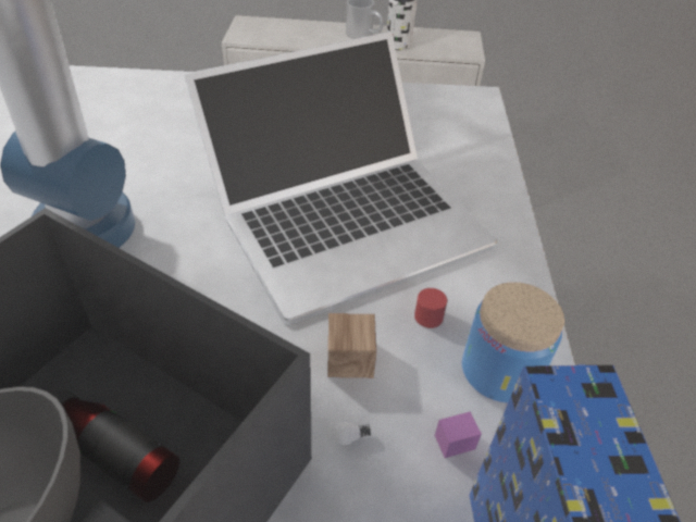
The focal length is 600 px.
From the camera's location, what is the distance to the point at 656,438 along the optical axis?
142.3cm

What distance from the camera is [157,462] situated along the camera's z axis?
0.512m

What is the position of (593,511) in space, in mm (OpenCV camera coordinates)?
(137, 140, 337)

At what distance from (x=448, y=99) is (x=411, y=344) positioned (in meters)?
0.540

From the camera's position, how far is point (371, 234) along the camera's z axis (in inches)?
30.46

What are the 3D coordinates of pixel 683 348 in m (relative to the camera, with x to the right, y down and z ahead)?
(0.896, 0.234, 1.613)

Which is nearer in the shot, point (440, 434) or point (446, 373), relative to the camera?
point (440, 434)

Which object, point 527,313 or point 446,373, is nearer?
point 527,313

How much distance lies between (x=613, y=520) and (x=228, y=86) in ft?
2.116

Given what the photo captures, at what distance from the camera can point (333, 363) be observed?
61.5 centimetres

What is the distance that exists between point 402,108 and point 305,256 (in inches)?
11.37

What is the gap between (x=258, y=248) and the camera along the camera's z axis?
2.458 ft

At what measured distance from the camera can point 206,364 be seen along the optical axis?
0.554m

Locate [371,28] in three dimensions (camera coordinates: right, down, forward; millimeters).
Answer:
(58, -579, 1479)

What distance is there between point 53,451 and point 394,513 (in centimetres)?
28.9

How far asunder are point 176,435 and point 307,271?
9.62 inches

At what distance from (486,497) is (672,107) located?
8.184 feet

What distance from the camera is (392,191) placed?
83.8cm

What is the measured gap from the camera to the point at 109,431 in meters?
0.530

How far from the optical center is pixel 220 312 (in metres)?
0.474
